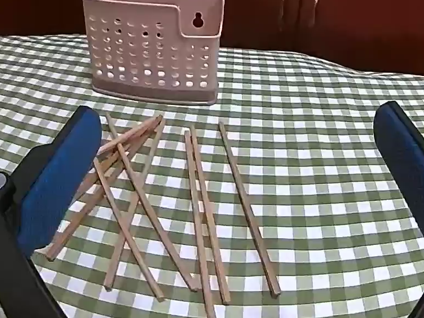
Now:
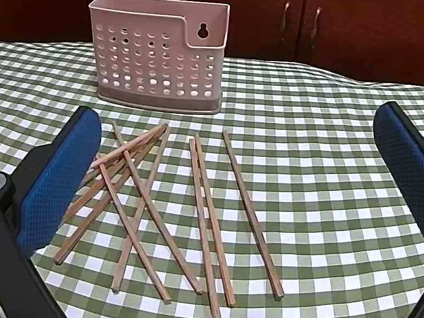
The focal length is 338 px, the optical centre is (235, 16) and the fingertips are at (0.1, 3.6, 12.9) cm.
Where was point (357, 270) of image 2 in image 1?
[356, 266]
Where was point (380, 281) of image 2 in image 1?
[380, 277]
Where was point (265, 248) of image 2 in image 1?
[262, 244]
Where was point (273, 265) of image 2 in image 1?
[270, 261]
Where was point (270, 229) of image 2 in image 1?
[267, 223]
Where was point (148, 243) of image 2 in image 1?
[142, 238]
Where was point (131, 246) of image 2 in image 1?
[124, 241]
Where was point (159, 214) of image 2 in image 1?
[153, 209]
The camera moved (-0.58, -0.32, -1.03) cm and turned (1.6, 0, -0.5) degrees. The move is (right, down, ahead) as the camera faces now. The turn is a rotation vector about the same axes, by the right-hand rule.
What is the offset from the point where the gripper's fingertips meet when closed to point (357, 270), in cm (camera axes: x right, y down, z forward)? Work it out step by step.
Same point in image 1: (356, 266)
Lens distortion: too large to triangulate
Depth ≈ 23.2 cm
Right of the camera ≈ 11.2 cm
Down from the camera ≈ 23.6 cm
From the fingertips = (right, down, depth) - fingertips = (11.2, 23.6, 23.2) - (0.1, 3.6, 12.9) = (11.1, 20.0, 10.3) cm
Between the fingers? no
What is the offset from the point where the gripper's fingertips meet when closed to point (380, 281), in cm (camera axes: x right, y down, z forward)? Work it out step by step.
Same point in image 1: (380, 277)
Lens distortion: too large to triangulate
Depth ≈ 21.6 cm
Right of the camera ≈ 13.2 cm
Down from the camera ≈ 24.3 cm
From the fingertips = (right, down, depth) - fingertips = (13.2, 24.3, 21.6) - (0.1, 3.6, 12.9) = (13.1, 20.7, 8.7) cm
Between the fingers? no
